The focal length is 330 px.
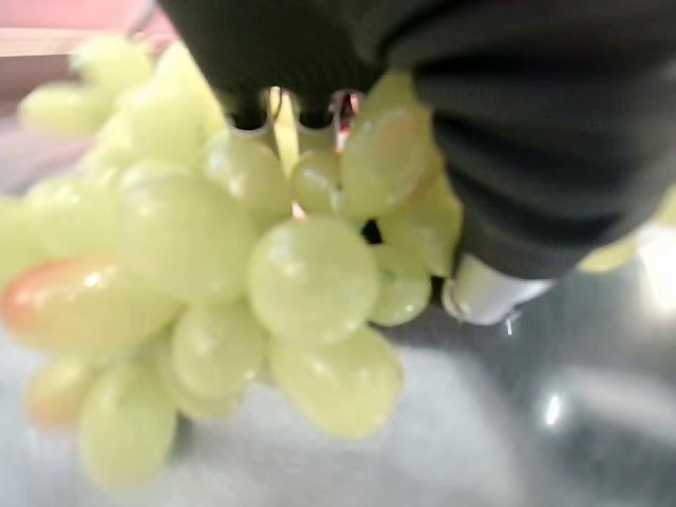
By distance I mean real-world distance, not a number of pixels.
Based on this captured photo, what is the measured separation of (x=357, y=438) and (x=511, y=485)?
47 mm

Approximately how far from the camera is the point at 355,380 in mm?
83

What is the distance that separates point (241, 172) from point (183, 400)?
7.0 cm

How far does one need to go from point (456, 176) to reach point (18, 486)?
0.137m

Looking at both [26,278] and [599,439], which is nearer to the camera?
[26,278]

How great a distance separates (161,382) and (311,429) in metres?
0.047

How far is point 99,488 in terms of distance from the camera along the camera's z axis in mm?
89

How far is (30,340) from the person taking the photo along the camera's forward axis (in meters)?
0.086

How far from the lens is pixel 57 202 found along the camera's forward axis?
9.3 centimetres

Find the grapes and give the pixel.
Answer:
[264, 276]

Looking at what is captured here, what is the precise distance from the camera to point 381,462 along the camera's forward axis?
9.9cm

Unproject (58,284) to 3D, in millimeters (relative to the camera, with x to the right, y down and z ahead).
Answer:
(-73, 2, 84)

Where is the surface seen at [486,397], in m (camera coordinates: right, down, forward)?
(0.047, 0.041, 0.111)

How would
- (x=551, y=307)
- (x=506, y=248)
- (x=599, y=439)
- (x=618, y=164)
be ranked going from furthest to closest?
(x=551, y=307), (x=599, y=439), (x=506, y=248), (x=618, y=164)

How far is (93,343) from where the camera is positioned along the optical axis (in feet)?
0.286

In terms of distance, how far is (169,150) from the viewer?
126 millimetres

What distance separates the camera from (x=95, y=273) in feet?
0.281

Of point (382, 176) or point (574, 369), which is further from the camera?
point (574, 369)
